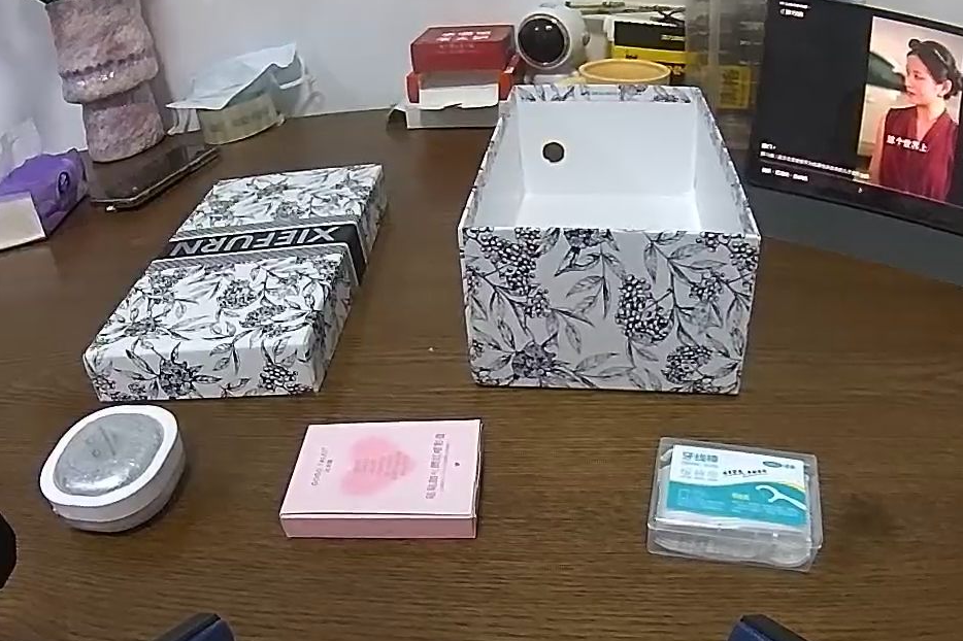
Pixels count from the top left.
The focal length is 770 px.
- The floral open box located at [609, 304] needs to end up where the white rounded case located at [114, 469] is; how far left/right, up/down and forward/back should it go by the camera's axes? Report lengths in centimetres. Use signs: + is right and up and forward.
= [-25.6, -8.5, -2.5]
- The pink card box located at [383, 479] is the target. Which way does the floral open box located at [609, 304] have to move in the image to reach it, right or left?
= left
- From the floral open box located at [609, 304], which vertical direction in the image leads to the pink card box located at [383, 479]? Say up or down.
= down
